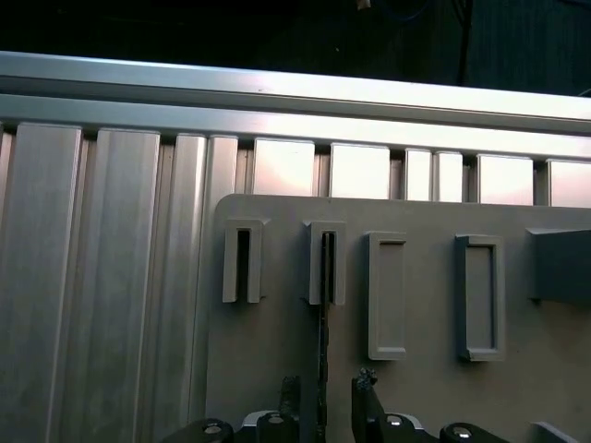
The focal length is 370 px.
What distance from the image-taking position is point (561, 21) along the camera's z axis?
1.09 m

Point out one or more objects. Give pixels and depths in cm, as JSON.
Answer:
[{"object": "narrow slotted blocks", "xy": [327, 263], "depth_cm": 15.8}, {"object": "matching narrow block", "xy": [242, 263], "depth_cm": 15.9}]

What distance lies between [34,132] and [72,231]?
0.172 feet

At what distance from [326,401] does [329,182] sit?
0.352ft

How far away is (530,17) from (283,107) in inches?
50.10

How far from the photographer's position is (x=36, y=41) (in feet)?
3.17

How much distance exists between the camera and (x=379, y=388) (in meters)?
0.18

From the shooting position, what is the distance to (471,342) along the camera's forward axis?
0.562 ft

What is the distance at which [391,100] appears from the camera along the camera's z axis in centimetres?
19.1

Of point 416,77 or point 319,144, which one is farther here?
point 416,77

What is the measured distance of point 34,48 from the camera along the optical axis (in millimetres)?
964

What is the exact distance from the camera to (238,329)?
17.4 cm

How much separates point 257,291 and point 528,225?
0.14 metres

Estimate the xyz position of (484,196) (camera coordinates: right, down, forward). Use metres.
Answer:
(0.100, -0.016, 0.192)

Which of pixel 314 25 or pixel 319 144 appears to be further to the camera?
pixel 314 25

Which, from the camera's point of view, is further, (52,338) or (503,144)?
(503,144)

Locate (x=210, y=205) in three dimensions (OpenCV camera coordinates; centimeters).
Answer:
(-4.2, -1.0, 18.2)

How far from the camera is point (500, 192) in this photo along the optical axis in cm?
19.3
